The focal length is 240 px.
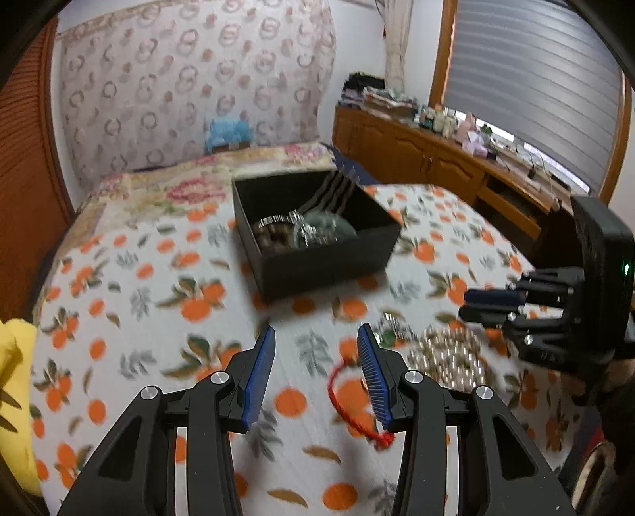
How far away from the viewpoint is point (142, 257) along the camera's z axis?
0.217m

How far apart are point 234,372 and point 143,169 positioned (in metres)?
1.487

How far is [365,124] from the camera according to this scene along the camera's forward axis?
66.87 inches

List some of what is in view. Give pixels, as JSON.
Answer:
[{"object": "blinds", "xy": [536, 91]}]

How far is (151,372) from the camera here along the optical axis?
140 millimetres

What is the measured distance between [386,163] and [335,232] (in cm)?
165.9

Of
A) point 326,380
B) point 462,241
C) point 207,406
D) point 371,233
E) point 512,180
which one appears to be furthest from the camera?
point 512,180

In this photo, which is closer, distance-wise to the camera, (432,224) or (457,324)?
(457,324)

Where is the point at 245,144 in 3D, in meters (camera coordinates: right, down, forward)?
(-0.572, -0.998, 1.691)

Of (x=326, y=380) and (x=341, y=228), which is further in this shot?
(x=341, y=228)

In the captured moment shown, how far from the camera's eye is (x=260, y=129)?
1.784 m

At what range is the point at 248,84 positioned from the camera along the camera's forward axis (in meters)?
1.480

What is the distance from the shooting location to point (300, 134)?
6.343 ft

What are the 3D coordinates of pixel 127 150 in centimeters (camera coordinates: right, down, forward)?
(-150.3, -94.8, 131.8)

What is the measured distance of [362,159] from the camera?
186.8cm

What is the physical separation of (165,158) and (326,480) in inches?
85.23

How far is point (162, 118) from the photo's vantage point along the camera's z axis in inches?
52.02

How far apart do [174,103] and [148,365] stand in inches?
79.49
